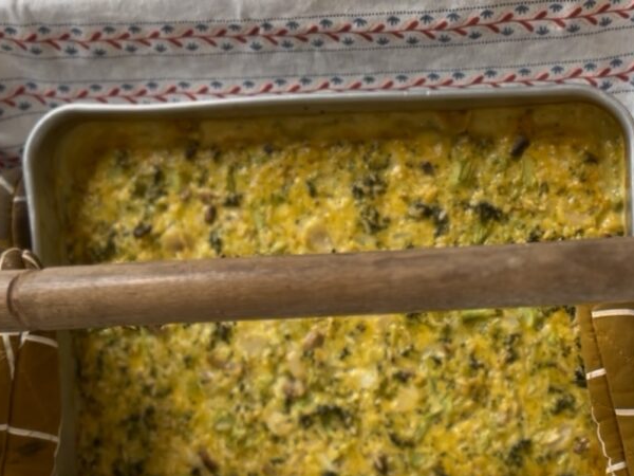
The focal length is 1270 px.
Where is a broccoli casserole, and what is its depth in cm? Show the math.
Position in the image: (342, 367)
Opposite edges: (74, 350), (623, 229)
Span in pixels = sqrt((623 - 74)^2 + (350 - 229)^2) = 562 px
True span ≈ 32.2 cm
Distance = focal length * true span / span in pixels = 1270 * 32.2 / 562 = 72.8 cm
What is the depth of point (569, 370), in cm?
71.8
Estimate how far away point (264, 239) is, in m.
0.72
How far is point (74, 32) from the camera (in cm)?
69.1
